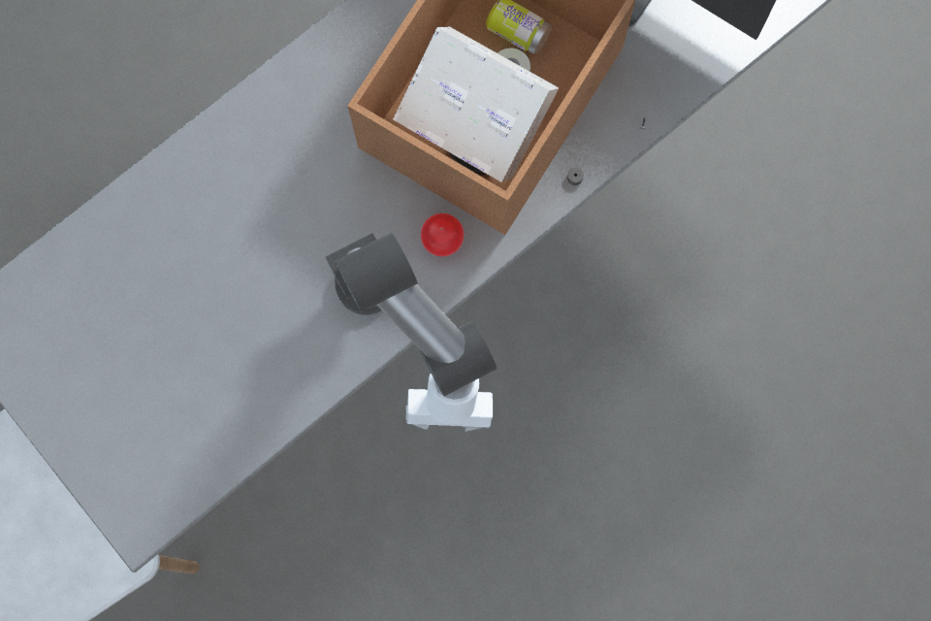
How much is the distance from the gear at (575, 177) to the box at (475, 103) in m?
0.26 m

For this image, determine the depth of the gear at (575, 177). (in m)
2.55 m

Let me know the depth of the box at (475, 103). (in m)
2.39 m

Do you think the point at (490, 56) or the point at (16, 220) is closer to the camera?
the point at (490, 56)

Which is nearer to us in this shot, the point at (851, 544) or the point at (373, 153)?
the point at (373, 153)

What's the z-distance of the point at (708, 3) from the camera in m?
2.53 m

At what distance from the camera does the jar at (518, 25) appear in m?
2.56 m

